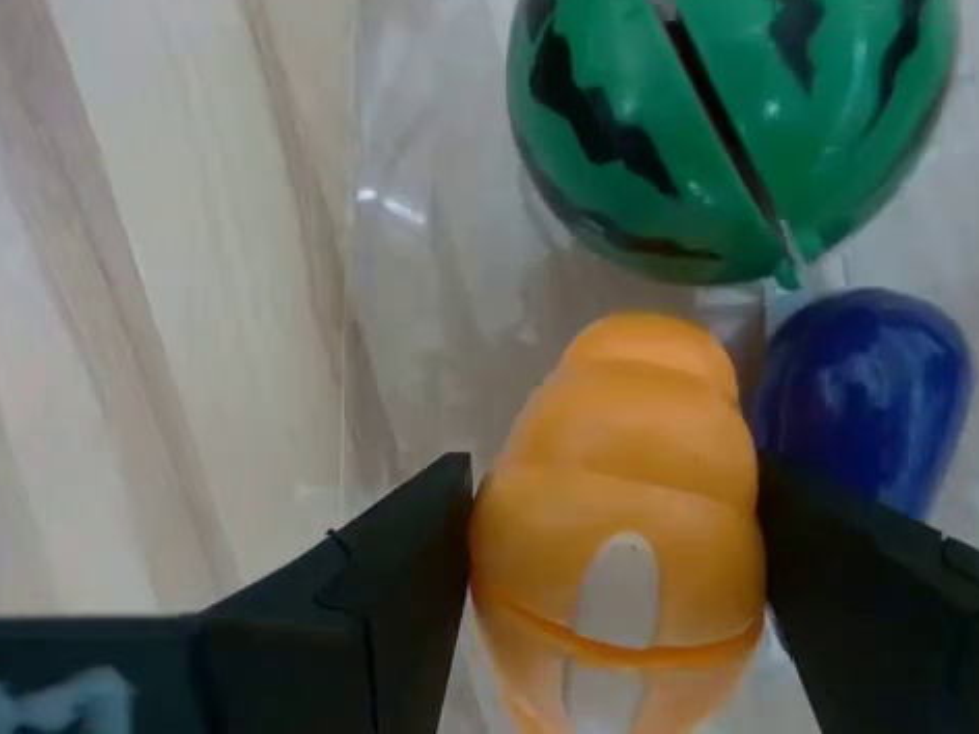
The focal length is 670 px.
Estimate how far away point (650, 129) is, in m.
0.08
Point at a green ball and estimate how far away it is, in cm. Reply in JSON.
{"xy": [731, 113], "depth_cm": 7.5}
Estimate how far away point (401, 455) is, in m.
0.15
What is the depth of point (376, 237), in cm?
14.3
